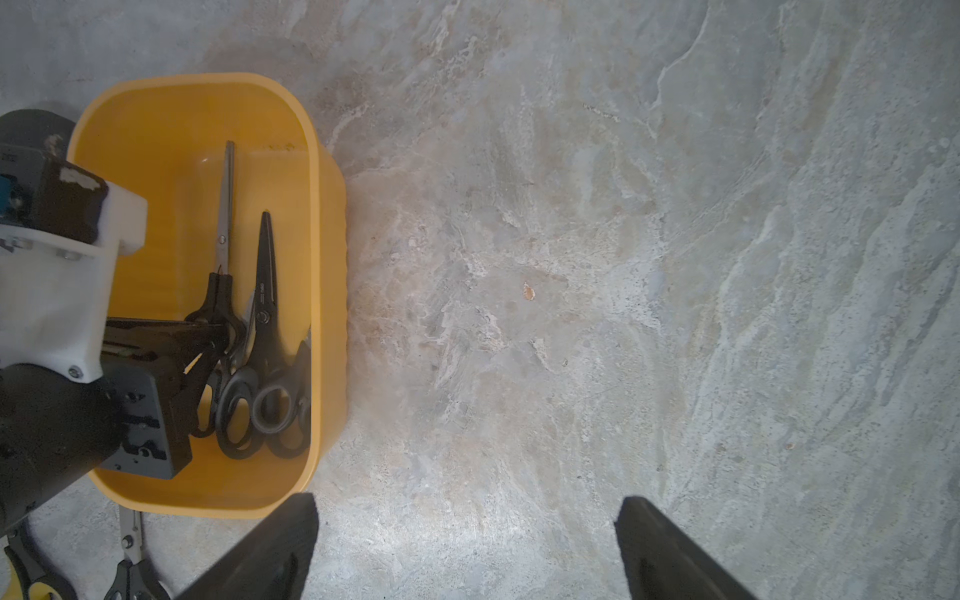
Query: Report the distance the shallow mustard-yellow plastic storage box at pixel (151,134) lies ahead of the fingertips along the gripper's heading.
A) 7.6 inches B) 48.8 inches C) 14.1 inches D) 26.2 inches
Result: A
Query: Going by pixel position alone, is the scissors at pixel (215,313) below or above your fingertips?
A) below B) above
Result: B
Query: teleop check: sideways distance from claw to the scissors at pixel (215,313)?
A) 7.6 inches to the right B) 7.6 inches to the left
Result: B
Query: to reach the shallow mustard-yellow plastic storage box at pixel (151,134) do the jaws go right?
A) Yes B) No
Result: B
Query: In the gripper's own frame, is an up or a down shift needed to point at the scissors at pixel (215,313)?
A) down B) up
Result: A
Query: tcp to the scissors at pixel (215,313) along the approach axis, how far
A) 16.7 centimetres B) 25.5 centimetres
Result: A
